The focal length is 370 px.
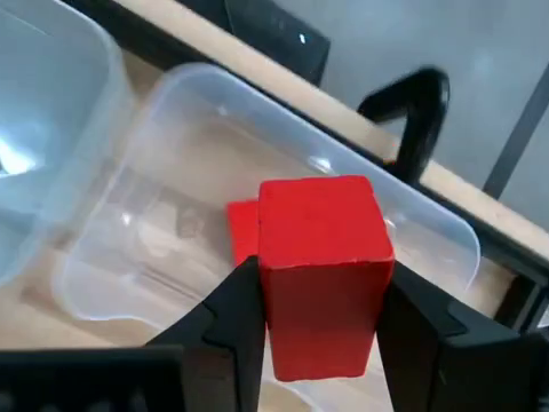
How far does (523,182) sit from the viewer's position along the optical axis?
1.273 metres

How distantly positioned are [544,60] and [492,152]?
1.250 ft

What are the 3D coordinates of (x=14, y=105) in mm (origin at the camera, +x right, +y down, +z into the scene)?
(-168, -65, 241)

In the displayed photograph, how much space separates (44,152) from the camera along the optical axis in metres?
0.246

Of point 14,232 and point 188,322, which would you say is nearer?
point 188,322

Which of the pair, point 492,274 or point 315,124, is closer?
point 315,124

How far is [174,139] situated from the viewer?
25.8 cm

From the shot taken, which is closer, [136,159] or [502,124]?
[136,159]

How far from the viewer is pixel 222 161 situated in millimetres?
264

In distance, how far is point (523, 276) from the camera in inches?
11.45

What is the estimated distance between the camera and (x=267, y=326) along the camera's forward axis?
3.73 inches

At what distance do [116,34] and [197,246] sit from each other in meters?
0.150

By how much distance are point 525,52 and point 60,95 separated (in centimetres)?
149.2

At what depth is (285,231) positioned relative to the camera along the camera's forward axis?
8.5 centimetres

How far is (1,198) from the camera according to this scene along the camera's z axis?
24.5 centimetres

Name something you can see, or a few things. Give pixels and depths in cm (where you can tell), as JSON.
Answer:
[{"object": "red block", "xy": [321, 275], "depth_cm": 7.9}, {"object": "clear bin", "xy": [445, 245]}, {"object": "white bin", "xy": [103, 109], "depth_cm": 24.9}]

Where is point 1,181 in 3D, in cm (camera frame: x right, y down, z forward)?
(-17.9, -1.6, 24.4)

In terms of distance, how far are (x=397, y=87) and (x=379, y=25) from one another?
1028mm
